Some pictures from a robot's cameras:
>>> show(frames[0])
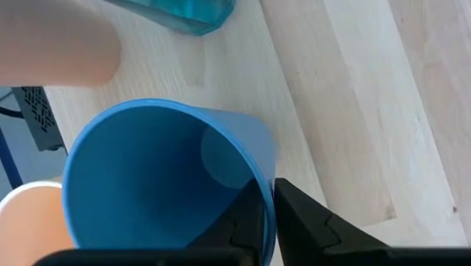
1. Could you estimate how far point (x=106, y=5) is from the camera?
0.219 meters
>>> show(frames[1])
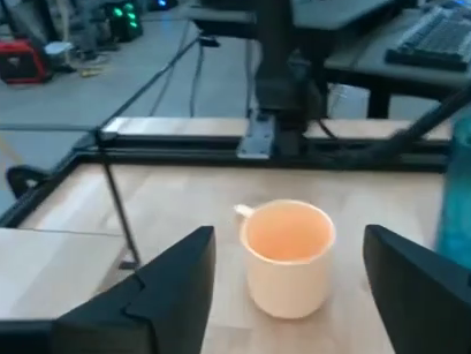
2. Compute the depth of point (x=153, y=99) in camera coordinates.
3.215 meters
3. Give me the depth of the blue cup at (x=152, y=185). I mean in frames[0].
0.146 meters
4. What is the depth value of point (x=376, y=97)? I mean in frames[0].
0.226 meters
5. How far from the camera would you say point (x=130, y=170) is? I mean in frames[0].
0.133 meters
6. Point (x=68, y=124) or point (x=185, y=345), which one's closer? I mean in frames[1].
point (x=185, y=345)
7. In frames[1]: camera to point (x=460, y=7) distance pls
0.986 meters
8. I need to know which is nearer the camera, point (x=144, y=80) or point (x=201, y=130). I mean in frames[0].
point (x=201, y=130)
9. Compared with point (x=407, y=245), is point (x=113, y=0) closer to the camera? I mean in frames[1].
no
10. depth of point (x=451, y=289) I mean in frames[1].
0.065 meters
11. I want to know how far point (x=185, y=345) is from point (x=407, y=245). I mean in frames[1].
0.055 meters
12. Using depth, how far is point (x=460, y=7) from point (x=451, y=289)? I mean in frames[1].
1.193 meters
